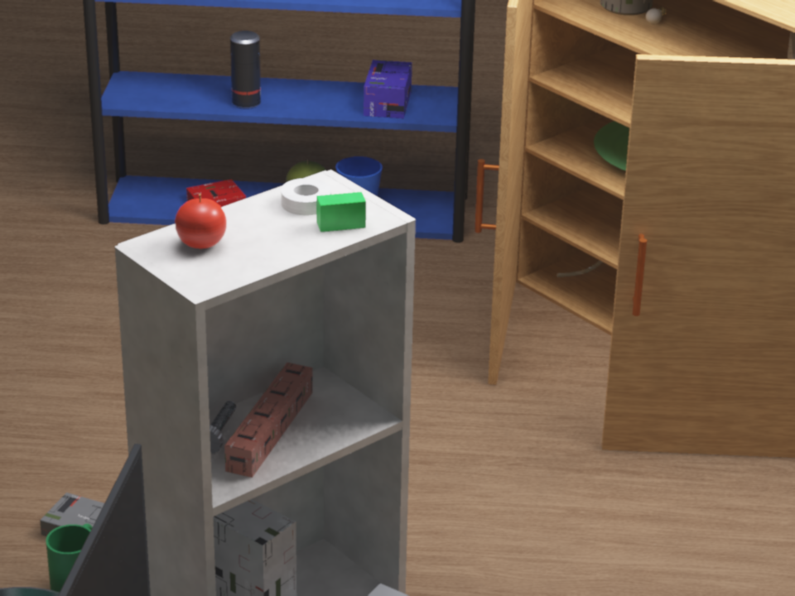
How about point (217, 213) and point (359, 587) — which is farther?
point (359, 587)

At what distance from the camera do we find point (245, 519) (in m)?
2.521

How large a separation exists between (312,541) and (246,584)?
0.226m

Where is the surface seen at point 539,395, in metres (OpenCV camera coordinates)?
(0.230, 0.158, 3.108)

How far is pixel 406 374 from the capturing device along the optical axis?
246.2 centimetres

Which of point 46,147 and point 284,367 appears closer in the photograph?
point 284,367

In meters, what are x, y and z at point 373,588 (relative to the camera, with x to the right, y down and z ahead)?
(-0.034, 0.404, 2.661)

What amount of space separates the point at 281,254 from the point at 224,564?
1.632 feet

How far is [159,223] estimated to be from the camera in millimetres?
3574

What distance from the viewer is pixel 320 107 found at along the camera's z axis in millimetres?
3485

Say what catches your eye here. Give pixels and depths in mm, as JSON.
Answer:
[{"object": "box", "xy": [268, 420], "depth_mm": 2421}]

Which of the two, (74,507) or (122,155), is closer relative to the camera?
(74,507)

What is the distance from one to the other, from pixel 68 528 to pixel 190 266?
571mm

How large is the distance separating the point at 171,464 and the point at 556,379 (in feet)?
3.171

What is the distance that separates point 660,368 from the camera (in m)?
2.894

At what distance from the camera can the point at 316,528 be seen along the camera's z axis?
2.737m

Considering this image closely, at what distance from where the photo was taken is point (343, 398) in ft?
8.331

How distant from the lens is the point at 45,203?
3.641 meters
